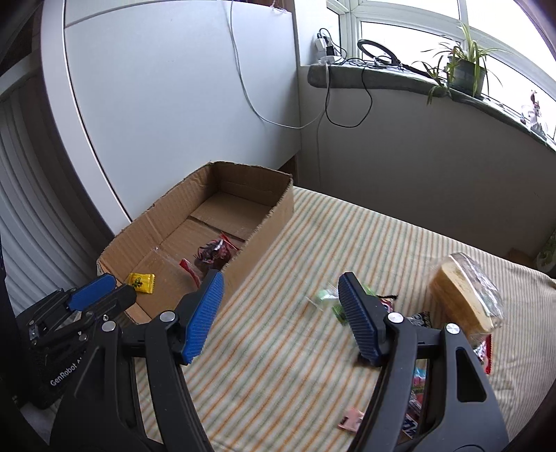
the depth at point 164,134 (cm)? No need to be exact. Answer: 31 cm
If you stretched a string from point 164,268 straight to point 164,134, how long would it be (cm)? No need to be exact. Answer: 23 cm
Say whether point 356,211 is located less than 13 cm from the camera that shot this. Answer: no
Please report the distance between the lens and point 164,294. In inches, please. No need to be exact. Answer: 9 in
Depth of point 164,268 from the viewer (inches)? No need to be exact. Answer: 10 in
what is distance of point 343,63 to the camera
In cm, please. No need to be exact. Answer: 53 cm
